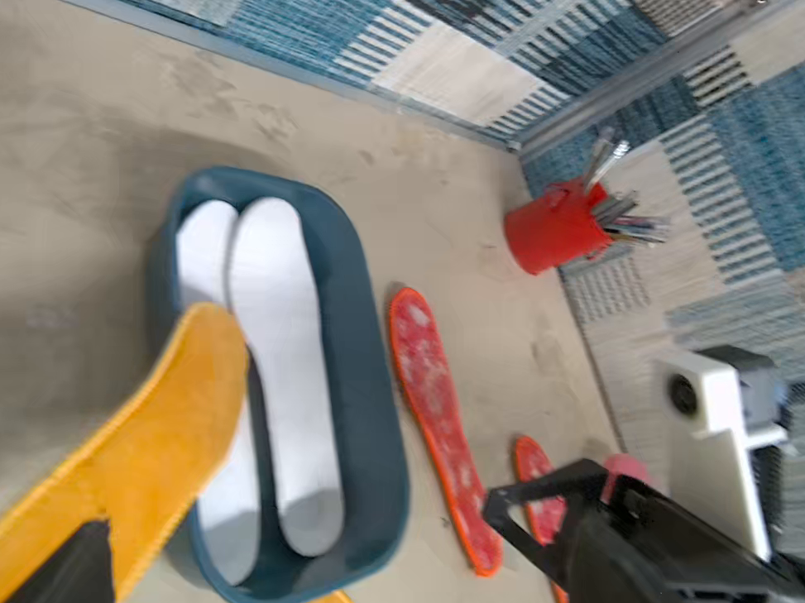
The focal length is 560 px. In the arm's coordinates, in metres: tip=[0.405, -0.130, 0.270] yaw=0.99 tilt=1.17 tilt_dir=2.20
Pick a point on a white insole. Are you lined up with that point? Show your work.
White insole: pixel (274, 298)
Where the gripper would land, going straight down: (1, 583)
Gap right in the image ≈ 0.122 m
Gap up in the image ≈ 0.166 m
Image right, in the arm's axes = (cos(yaw), sin(yaw)) = (cos(0.99), sin(0.99)) = (0.549, 0.836)
Image up, in the arm's axes = (-sin(yaw), cos(yaw)) = (-0.836, 0.549)
Move = gap right × image right + gap up × image up = 0.122 × (0.549, 0.836) + 0.166 × (-0.836, 0.549) = (-0.072, 0.193) m
Target = tip + move = (0.405, -0.130) + (-0.072, 0.193) = (0.333, 0.063) m
Distance to move = √((-0.072)² + 0.193²) = 0.206 m
Lined up (within 0.02 m)? 0.206 ≥ 0.02, so no
